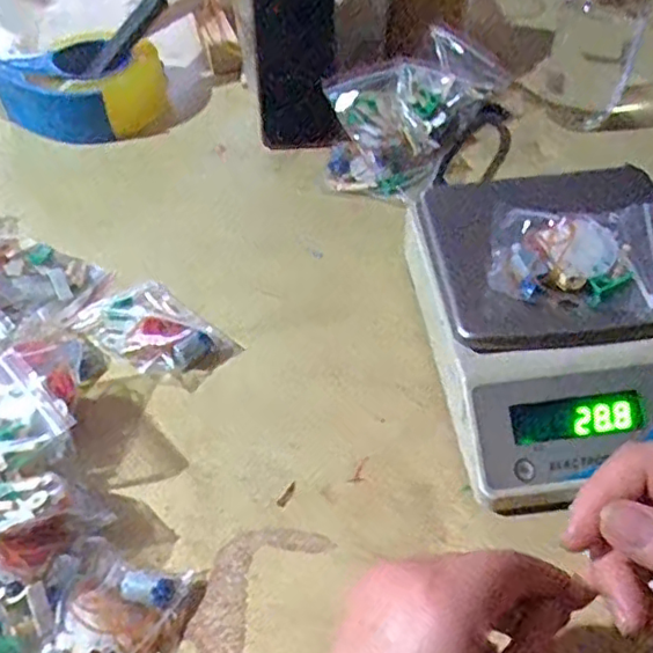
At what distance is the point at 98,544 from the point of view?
1.319 feet

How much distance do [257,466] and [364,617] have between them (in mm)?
198

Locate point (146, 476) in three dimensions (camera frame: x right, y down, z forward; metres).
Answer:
(-0.119, 0.099, 0.449)

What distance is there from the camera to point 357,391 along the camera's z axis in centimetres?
48.7

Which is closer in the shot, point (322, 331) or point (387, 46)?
point (322, 331)

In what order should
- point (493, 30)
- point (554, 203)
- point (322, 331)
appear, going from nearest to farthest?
point (554, 203) < point (322, 331) < point (493, 30)

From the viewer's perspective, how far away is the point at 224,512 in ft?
1.419

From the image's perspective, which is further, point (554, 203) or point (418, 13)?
point (418, 13)

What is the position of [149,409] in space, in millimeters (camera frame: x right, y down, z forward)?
(-126, 59, 485)

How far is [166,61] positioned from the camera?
2.567 feet

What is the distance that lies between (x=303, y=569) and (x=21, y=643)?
158 millimetres

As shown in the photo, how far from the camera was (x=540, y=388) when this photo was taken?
1.386 ft

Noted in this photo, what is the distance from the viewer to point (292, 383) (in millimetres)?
493

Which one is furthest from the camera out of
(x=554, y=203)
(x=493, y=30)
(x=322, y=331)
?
(x=493, y=30)

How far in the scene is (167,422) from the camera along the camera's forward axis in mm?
478

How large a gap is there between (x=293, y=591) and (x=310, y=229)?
314mm

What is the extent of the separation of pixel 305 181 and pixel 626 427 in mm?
363

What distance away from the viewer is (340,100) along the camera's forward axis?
641mm

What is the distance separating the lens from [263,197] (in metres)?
0.631

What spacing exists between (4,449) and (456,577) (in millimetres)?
296

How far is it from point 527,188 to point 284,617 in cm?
32.4

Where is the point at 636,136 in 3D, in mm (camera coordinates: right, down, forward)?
(326, -201, 715)
